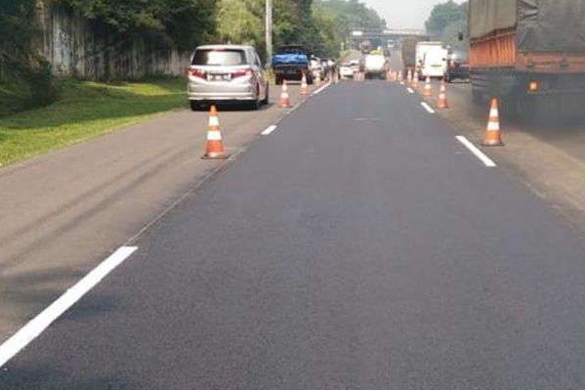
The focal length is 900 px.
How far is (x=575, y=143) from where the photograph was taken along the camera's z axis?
16255mm

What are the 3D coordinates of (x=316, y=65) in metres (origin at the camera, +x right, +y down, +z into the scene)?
(1.57, -8.24, 56.66)

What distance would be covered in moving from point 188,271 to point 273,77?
46692 millimetres

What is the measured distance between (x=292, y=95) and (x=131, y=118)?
13.2 meters

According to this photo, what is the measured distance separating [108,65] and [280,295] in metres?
37.0

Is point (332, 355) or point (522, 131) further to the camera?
point (522, 131)

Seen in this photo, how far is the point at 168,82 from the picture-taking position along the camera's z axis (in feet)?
151

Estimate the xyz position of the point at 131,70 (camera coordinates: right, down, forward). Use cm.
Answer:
(-778, -608, 4472)

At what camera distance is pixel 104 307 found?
6.18 metres

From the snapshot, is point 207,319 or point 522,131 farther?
point 522,131

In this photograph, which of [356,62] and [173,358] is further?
[356,62]

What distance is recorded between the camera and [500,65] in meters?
21.6

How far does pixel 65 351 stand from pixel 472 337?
7.68 feet

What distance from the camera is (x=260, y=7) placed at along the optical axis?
242ft

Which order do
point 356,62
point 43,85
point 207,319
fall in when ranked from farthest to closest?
1. point 356,62
2. point 43,85
3. point 207,319

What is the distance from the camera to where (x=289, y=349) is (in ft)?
17.1

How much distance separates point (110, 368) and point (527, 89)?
16.0 meters

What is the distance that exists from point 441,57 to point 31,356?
50465mm

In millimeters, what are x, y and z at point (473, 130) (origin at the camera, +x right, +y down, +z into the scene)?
(3916, -1395, 19108)

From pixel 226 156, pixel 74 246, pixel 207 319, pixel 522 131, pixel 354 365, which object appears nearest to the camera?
pixel 354 365

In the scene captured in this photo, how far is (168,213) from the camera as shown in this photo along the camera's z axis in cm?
967

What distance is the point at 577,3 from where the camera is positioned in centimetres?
1848

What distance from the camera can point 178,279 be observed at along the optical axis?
6888 mm
